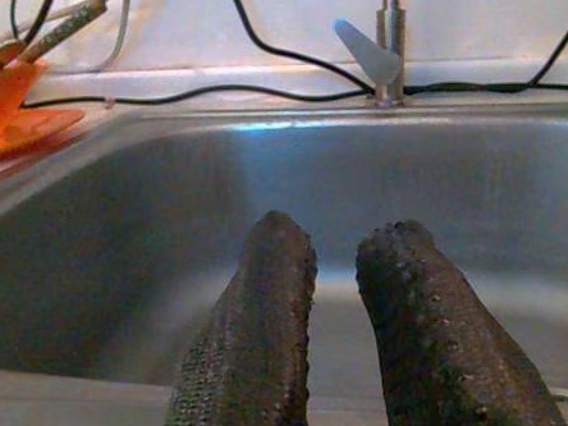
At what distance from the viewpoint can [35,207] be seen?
1.057ft

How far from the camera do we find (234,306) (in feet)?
0.242

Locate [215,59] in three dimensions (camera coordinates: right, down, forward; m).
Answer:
(-0.073, -0.163, 0.545)

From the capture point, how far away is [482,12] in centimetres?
49.3

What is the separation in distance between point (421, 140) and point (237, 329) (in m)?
0.408

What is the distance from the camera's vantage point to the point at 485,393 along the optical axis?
60 millimetres

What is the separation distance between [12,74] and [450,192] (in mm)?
365

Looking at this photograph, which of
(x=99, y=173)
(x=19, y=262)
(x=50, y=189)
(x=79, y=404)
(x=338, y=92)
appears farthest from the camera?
(x=338, y=92)

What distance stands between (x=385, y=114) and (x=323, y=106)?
78 mm

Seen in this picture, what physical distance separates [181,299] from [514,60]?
400 millimetres

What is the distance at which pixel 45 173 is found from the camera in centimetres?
35.1

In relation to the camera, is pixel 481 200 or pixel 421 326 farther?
pixel 481 200

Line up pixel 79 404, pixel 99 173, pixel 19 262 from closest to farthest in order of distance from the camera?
1. pixel 79 404
2. pixel 19 262
3. pixel 99 173

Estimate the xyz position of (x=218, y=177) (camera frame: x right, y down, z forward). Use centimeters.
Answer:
(-6.0, -3.3, 46.9)

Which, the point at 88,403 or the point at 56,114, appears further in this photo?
the point at 56,114

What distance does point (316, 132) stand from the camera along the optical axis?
45.9 centimetres

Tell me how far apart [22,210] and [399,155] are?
0.300m

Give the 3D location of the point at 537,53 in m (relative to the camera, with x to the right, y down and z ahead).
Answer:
(0.255, -0.161, 0.501)

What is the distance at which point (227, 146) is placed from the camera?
1.531 feet

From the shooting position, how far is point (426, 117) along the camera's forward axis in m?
0.449

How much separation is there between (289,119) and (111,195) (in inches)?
6.59

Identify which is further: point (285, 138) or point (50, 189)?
point (285, 138)

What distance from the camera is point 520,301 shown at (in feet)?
1.485
